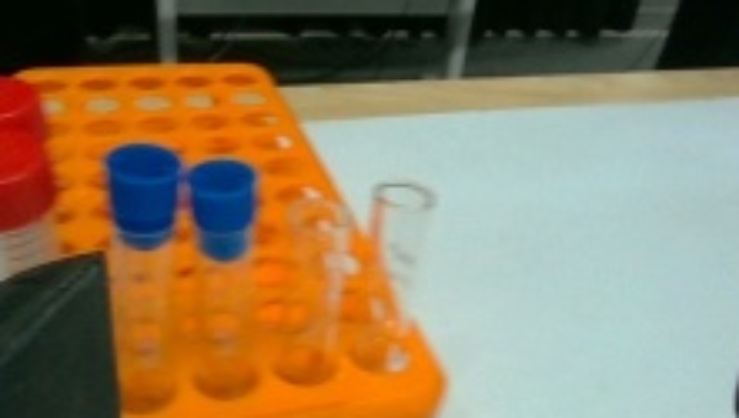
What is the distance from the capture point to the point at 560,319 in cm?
31.4

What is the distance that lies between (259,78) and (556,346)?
197mm

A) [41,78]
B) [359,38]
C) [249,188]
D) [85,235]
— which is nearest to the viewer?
[249,188]

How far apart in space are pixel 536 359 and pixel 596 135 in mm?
236

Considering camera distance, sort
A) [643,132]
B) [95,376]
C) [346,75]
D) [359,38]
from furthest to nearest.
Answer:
[359,38]
[346,75]
[643,132]
[95,376]

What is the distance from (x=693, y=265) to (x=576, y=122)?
161mm

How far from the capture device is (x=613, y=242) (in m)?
0.374

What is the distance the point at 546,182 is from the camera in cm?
41.9

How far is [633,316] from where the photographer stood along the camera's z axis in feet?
1.061

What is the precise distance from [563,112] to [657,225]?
0.140m

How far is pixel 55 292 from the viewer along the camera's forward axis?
3.18 inches

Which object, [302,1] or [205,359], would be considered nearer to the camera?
[205,359]

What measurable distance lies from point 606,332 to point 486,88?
12.14 inches

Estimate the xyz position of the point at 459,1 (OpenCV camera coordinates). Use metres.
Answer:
(0.227, -0.519, 1.875)

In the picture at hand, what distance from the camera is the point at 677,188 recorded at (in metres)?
0.434

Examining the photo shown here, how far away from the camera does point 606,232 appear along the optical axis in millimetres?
382

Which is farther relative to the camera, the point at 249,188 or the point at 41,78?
the point at 41,78

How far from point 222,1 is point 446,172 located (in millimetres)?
1452

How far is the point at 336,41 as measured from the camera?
7.680 feet

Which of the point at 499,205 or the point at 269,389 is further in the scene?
the point at 499,205

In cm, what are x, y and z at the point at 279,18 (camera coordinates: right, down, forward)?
(-27.3, -57.3, 224.6)

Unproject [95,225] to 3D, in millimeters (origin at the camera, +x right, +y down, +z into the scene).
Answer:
(-96, 6, 253)

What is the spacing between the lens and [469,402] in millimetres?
266
